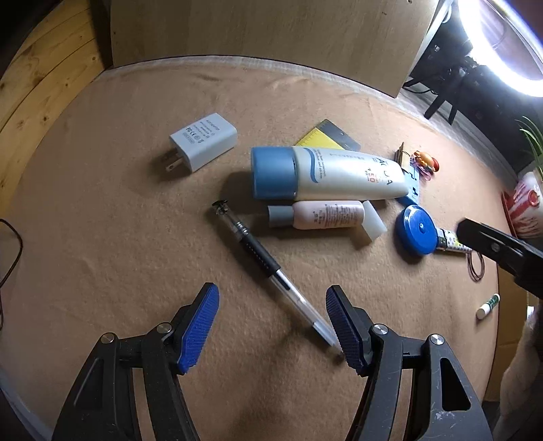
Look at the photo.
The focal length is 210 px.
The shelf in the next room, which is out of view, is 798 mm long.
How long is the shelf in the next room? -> The shelf in the next room is 798 mm long.
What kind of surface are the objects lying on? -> A brown tabletop
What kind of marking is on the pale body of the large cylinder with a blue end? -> It has printed lettering on it.
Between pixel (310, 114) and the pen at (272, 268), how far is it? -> 17.7 centimeters
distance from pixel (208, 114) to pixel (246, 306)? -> 18.5 centimeters
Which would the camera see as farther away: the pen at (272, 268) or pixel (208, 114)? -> Pixel (208, 114)
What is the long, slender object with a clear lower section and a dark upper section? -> It looks like a pen.
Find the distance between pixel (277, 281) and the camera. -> 13.2 centimeters
